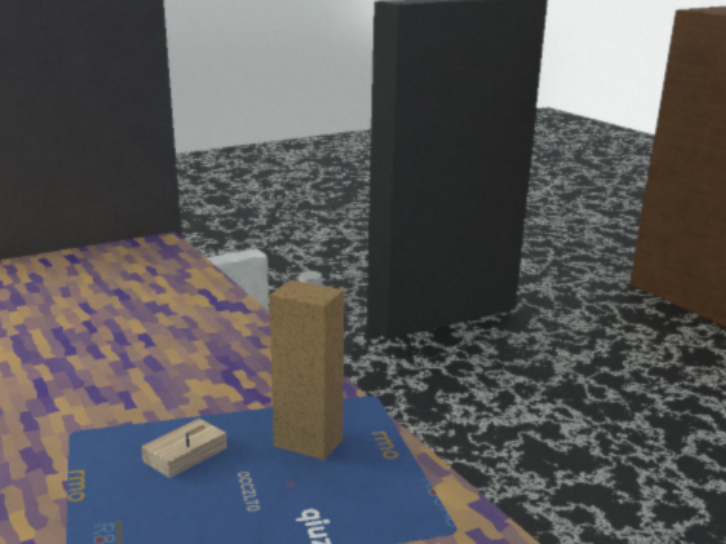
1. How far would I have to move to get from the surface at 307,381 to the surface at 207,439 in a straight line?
14.9 centimetres
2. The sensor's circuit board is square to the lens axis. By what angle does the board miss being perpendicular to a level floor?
21 degrees
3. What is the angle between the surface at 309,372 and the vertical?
0 degrees
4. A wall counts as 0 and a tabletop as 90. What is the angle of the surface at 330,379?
0 degrees
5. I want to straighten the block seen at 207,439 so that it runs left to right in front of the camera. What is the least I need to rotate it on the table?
49 degrees
